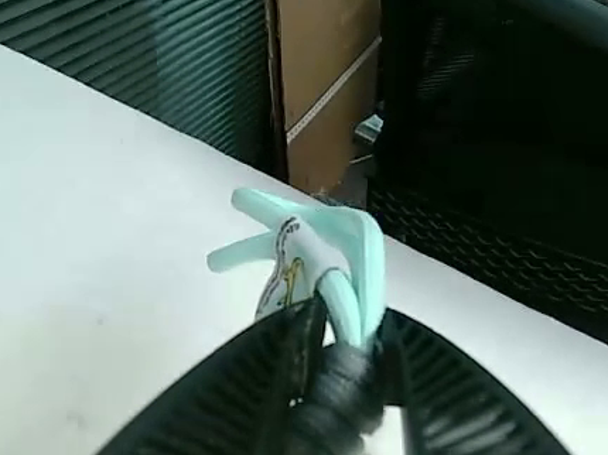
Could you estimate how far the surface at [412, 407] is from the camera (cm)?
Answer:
10.1 cm
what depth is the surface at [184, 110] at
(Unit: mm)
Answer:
1251 mm
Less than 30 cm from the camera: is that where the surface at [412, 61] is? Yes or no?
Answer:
no
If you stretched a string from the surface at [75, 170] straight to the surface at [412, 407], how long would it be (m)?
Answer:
0.456 m
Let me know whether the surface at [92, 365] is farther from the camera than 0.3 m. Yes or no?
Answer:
yes
